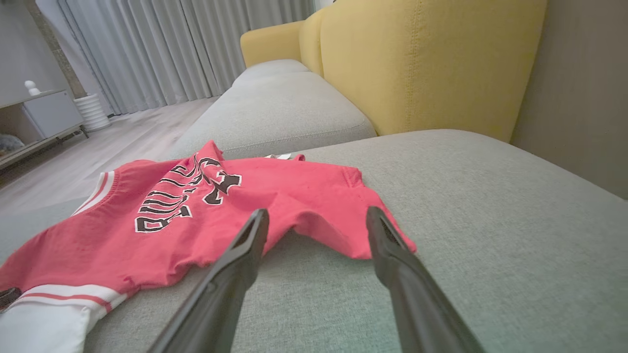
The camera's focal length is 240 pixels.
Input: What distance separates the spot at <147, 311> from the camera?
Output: 17 centimetres
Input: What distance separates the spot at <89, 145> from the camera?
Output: 209 centimetres
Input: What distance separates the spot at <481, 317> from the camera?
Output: 15 centimetres
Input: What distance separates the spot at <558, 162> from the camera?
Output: 50 centimetres
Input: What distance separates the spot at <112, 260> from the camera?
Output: 21 centimetres
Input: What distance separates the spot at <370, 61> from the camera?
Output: 63 centimetres
